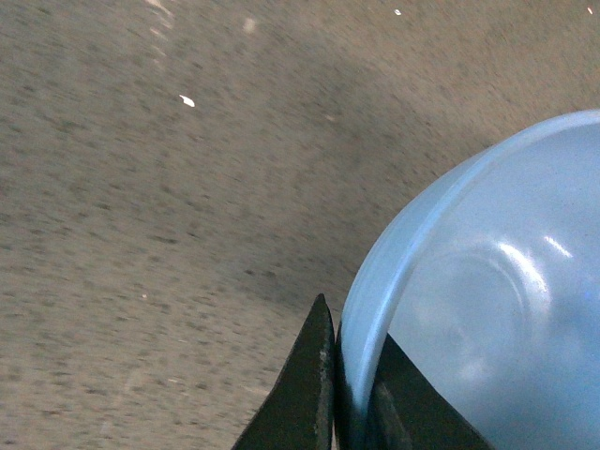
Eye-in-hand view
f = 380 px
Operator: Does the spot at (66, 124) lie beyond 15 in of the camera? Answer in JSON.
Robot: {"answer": false}
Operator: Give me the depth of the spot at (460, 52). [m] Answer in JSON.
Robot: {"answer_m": 0.294}
